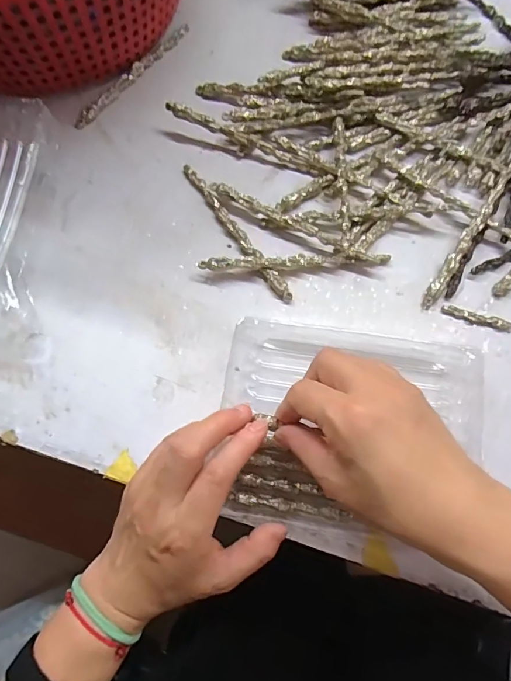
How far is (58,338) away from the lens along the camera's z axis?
34.9cm

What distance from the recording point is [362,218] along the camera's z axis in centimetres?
37.0

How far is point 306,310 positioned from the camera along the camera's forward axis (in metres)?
0.36

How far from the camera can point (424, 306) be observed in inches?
14.15

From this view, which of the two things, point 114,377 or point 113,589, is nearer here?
point 113,589

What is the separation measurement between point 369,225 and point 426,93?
0.16 metres

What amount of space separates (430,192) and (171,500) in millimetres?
319

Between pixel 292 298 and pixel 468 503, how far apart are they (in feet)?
0.64

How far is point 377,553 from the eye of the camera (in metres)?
0.30

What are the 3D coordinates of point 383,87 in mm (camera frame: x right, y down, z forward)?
(116, -229, 402)

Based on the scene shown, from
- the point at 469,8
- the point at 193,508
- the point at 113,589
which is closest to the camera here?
the point at 193,508

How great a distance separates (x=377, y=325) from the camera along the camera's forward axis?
0.36 meters

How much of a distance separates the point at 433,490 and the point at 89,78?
438 millimetres

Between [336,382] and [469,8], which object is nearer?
[336,382]

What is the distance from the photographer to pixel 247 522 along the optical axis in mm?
311

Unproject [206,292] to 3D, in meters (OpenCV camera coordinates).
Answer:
(-0.041, -0.040, 0.365)

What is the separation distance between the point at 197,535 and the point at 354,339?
182mm

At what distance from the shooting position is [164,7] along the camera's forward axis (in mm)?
406

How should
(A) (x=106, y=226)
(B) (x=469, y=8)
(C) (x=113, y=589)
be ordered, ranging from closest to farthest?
(C) (x=113, y=589)
(A) (x=106, y=226)
(B) (x=469, y=8)

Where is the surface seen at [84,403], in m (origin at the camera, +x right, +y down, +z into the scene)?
(-0.130, 0.048, 0.337)

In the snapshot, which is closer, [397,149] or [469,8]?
[397,149]

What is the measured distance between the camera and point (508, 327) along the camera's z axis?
35.0 cm

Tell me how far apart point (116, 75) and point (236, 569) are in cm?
43.4
